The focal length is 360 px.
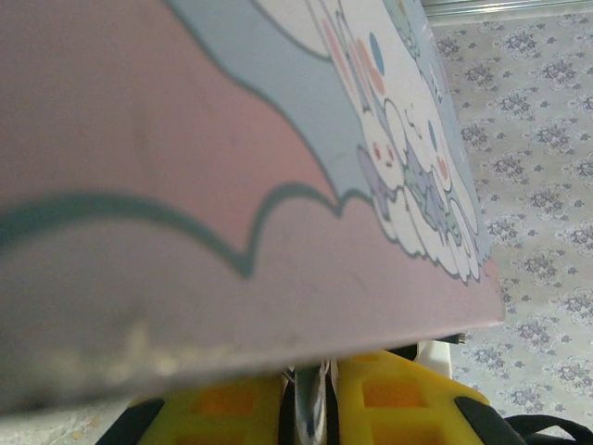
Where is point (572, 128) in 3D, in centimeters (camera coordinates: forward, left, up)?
(62.5, -47.1, 16.5)

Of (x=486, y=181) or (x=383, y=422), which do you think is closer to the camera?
(x=383, y=422)

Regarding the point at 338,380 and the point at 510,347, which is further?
the point at 510,347

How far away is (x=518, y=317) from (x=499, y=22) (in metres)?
0.54

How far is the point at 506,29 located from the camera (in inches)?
26.43

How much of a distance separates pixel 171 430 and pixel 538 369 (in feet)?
2.42

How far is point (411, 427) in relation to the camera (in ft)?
0.19

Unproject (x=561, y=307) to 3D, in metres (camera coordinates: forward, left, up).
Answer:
(0.612, -0.444, -0.143)

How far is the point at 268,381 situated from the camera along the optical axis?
0.07 m

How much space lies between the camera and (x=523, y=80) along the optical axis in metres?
0.66

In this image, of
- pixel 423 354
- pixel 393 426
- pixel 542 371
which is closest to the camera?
pixel 393 426

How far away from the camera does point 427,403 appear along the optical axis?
6.2 cm

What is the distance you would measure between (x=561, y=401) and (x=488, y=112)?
1.701 ft

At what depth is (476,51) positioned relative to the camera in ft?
2.26

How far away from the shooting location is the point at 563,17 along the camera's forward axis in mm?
639

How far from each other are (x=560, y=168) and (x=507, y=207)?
0.11 m

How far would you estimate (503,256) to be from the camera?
2.127 feet

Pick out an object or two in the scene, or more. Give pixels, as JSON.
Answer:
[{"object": "padlock", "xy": [312, 415]}, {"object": "cartoon-printed tin", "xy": [232, 139]}]
